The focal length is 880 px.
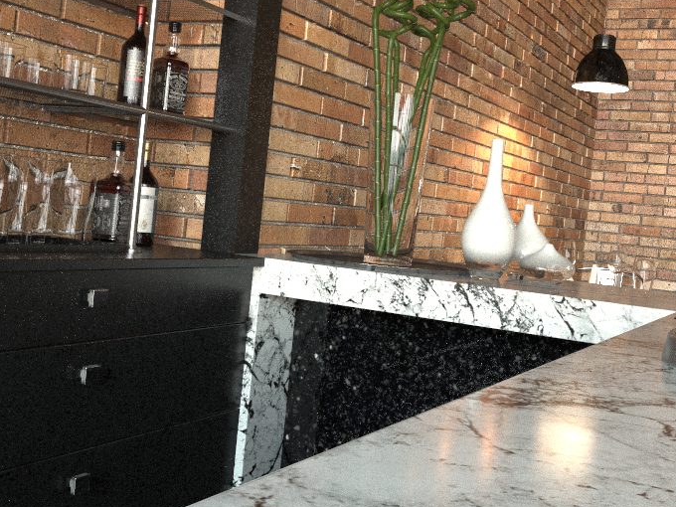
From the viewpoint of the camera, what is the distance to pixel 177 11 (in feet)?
8.78

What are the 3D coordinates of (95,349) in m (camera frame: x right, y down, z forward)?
(-0.54, 0.21, 2.03)

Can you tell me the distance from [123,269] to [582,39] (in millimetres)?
4348

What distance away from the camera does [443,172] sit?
12.6ft

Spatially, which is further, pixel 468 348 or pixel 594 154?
pixel 594 154

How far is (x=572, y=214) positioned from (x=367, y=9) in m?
3.14

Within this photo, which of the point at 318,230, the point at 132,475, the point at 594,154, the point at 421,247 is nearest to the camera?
the point at 132,475

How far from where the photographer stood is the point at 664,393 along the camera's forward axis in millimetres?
907

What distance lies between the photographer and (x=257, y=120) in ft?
8.48

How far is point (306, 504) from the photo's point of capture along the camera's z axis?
0.48 m

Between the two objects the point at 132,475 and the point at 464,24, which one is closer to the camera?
the point at 132,475

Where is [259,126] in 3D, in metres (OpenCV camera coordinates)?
(-0.23, -0.37, 2.59)

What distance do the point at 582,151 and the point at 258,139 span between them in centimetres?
382

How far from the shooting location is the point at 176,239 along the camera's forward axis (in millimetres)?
2696

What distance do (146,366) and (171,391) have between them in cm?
13

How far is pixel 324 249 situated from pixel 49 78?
1.11 metres

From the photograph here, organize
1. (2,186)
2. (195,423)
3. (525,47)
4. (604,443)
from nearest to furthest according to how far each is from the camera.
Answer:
(604,443), (2,186), (195,423), (525,47)

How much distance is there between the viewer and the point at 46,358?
1.91 meters

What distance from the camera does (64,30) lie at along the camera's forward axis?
2.46 m

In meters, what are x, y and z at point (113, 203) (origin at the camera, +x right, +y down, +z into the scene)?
(-0.59, -0.13, 2.37)

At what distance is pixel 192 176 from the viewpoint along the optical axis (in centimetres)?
267

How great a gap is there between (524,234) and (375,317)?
503 millimetres

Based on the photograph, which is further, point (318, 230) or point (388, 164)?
point (318, 230)
